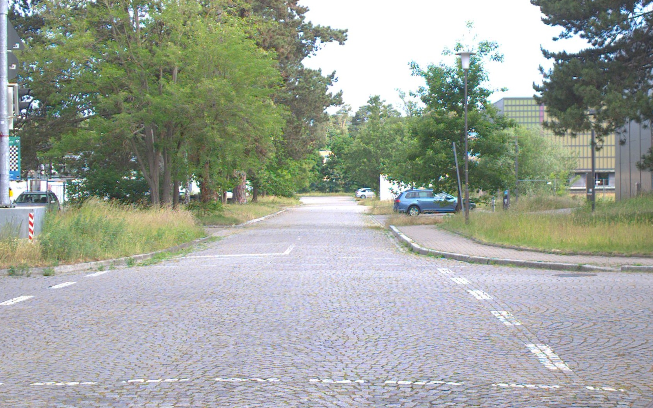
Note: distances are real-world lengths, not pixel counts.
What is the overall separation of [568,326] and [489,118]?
3729 cm

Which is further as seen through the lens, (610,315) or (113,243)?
(113,243)

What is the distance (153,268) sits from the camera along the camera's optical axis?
24674 mm

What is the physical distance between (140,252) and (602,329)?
1592 centimetres

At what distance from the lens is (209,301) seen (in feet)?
56.5

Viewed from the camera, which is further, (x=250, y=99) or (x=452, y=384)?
(x=250, y=99)

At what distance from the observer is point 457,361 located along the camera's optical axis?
11.5 metres

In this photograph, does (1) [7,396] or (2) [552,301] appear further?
(2) [552,301]

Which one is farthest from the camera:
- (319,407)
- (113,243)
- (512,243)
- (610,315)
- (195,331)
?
(512,243)

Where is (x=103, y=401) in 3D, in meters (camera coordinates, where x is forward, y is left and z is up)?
(9.51, 1.57, -1.38)

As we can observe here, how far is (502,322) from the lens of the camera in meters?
14.6

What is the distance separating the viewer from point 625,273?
22.9m

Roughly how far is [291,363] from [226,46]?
42.9 meters

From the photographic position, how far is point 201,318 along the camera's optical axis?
15019mm

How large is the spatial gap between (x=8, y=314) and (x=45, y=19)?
5107 centimetres

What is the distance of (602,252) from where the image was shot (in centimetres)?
2806

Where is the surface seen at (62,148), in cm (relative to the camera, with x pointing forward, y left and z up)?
(5681, 1113, 235)

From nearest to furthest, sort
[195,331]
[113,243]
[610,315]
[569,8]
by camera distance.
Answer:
[195,331], [610,315], [113,243], [569,8]

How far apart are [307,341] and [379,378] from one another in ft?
7.10

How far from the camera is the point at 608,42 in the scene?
150ft

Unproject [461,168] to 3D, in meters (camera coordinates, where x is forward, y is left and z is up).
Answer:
(53.06, -5.31, 1.40)

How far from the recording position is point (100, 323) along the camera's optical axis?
14707 mm

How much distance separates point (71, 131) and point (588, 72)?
28879mm
